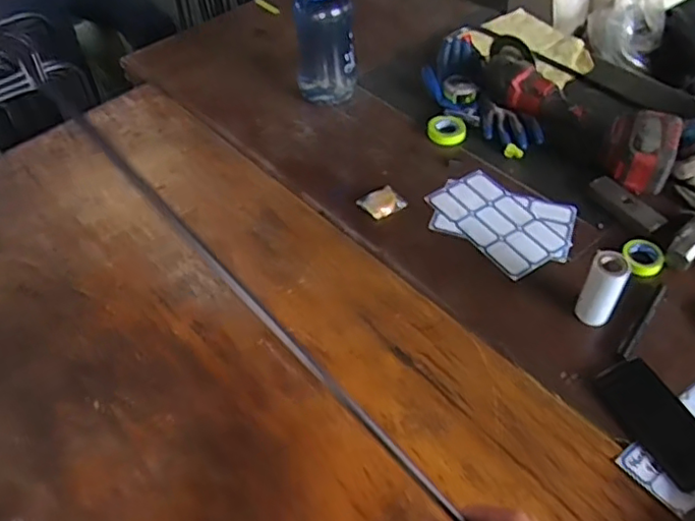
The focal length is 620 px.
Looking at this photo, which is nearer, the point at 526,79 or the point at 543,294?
the point at 543,294

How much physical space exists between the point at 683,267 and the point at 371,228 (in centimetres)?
45.2

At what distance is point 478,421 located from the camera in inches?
29.27

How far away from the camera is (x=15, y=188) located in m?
1.074

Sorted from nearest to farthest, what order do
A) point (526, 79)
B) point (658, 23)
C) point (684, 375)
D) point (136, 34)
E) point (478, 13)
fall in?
point (684, 375) → point (526, 79) → point (478, 13) → point (658, 23) → point (136, 34)

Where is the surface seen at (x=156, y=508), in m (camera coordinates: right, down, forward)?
(-0.218, 0.282, 0.710)

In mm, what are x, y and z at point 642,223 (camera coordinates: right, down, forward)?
(449, -57, 928)

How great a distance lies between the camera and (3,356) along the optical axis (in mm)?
858

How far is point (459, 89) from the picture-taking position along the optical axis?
1.176 meters

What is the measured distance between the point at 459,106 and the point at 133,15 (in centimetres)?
150.3

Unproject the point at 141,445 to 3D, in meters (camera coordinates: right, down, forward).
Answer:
(-0.249, 0.224, 0.757)

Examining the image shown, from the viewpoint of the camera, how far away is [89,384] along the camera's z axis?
0.817 meters

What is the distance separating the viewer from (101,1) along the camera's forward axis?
7.062 feet

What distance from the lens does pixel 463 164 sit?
3.495ft

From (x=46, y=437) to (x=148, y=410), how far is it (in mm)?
125

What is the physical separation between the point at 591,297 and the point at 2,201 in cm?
94.2

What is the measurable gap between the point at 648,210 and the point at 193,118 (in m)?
0.815

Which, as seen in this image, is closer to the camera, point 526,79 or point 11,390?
point 11,390

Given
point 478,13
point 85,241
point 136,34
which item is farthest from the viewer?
point 136,34

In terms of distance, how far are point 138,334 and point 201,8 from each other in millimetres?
2197

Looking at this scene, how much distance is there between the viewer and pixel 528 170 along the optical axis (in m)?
1.064

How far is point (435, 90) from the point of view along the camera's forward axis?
1175 mm

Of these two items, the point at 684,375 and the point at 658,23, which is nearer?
the point at 684,375
